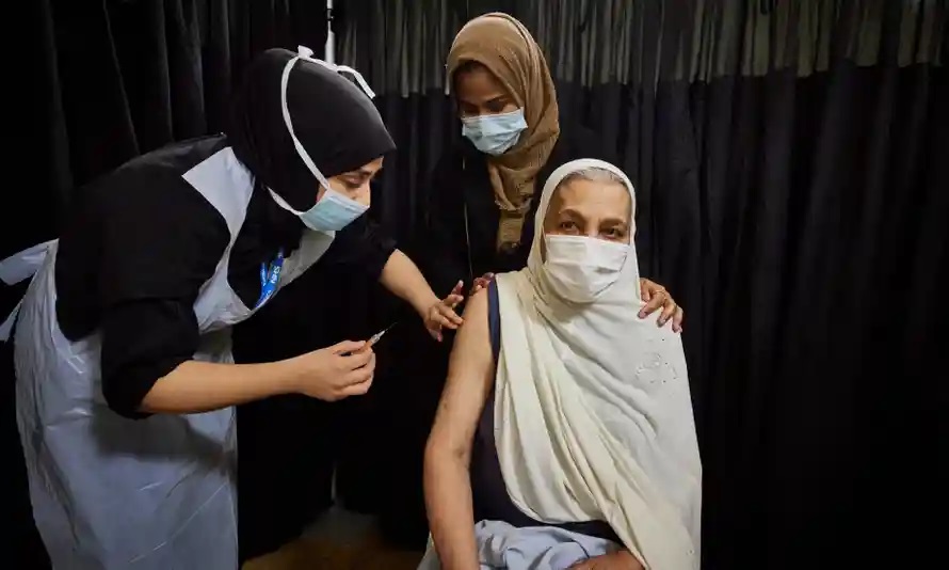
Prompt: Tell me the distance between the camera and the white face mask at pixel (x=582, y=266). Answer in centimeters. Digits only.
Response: 142

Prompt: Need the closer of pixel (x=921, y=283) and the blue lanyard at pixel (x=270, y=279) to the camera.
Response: blue lanyard at pixel (x=270, y=279)

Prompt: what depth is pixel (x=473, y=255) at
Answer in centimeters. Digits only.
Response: 182

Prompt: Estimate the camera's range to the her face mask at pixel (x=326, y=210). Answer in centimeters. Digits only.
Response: 133

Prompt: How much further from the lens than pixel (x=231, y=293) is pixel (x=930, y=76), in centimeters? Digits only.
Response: 33

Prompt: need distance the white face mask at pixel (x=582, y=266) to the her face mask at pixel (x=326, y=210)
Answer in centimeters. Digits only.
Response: 38

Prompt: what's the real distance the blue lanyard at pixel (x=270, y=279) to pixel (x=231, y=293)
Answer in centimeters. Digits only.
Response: 9

